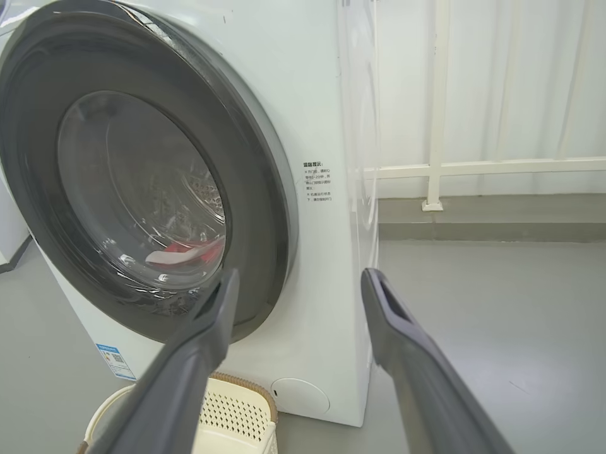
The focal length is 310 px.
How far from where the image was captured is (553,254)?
931mm

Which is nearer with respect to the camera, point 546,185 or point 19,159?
point 19,159

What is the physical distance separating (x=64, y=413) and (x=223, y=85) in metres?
0.818

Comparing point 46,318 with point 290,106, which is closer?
point 290,106

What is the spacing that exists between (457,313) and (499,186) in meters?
0.621

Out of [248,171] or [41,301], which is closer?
[248,171]

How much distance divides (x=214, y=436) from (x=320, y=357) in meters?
0.282

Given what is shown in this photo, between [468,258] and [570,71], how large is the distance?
0.632m

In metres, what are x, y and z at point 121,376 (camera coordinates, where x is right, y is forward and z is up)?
(-0.418, 0.683, -0.346)

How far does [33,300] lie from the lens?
44.19 inches

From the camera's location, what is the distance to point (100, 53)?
12.65 inches

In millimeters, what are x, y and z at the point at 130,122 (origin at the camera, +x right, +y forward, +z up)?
(-260, 449, 157)

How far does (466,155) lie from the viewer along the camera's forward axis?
110.6 cm

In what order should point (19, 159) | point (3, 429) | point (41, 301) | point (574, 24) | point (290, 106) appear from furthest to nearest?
point (41, 301), point (574, 24), point (3, 429), point (19, 159), point (290, 106)

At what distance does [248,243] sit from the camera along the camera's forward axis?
0.377 m

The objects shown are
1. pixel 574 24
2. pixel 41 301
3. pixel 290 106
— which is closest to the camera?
pixel 290 106

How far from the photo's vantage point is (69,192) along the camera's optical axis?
1.574ft

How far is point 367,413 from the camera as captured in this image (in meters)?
0.582

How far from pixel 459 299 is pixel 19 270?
1850mm

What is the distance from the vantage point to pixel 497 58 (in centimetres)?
95.5

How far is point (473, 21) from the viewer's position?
93.1cm

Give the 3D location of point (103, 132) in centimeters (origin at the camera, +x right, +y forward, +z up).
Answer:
(-31.4, 46.5, 14.9)

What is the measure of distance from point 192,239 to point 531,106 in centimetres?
109.5
